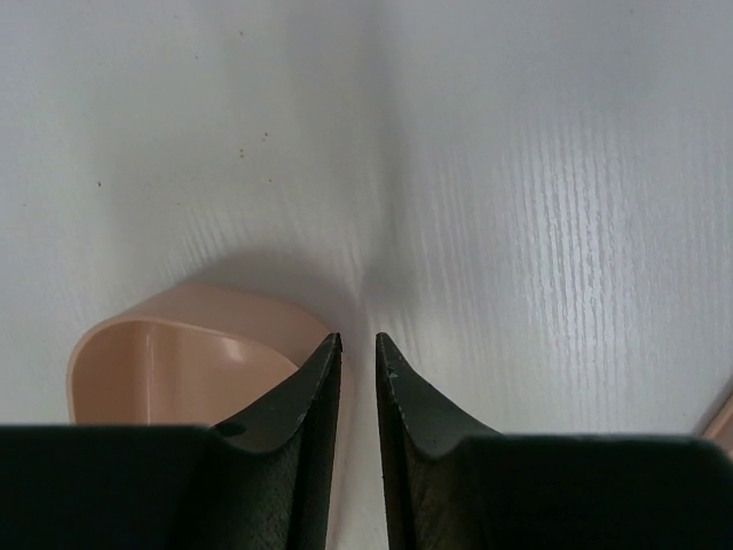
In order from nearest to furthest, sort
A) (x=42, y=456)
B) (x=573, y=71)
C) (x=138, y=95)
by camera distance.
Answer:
(x=42, y=456) → (x=573, y=71) → (x=138, y=95)

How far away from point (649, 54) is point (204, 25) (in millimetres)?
146

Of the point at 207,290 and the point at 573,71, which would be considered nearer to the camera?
the point at 573,71

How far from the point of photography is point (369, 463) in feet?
0.66

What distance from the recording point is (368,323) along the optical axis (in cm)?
18.0

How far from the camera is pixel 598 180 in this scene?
150mm

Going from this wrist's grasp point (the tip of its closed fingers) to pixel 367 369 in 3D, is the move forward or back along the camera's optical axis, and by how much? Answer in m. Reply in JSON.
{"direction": "forward", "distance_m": 0.038}

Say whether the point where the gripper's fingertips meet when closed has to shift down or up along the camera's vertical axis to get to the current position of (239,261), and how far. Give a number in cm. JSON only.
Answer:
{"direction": "up", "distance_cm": 2.7}

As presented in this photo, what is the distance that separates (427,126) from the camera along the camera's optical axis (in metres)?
0.15

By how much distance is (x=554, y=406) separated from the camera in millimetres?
178

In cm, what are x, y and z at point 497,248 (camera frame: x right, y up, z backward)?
(4.7, 1.1, -16.2)

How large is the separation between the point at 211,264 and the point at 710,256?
0.602ft

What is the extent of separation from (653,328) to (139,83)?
21.0cm

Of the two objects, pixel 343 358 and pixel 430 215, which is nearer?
pixel 430 215

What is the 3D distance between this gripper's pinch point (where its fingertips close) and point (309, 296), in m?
0.04

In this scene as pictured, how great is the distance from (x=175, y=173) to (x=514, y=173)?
12.7 cm

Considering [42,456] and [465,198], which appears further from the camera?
[465,198]

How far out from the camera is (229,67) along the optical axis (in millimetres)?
158

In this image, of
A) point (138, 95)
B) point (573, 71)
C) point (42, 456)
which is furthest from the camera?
point (138, 95)

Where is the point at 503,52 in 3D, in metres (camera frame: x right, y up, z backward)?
(0.044, 0.073, -0.143)

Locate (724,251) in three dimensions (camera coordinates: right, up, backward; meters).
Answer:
(0.121, 0.009, -0.150)

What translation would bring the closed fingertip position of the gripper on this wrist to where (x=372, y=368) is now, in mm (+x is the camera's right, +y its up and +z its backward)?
(6, -17, -37)

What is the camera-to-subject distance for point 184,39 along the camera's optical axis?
15.8 centimetres

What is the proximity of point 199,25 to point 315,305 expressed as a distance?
109 mm

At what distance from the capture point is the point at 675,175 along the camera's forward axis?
0.477 feet

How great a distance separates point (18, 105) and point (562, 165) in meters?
0.21

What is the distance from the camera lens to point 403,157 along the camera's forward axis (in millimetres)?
158
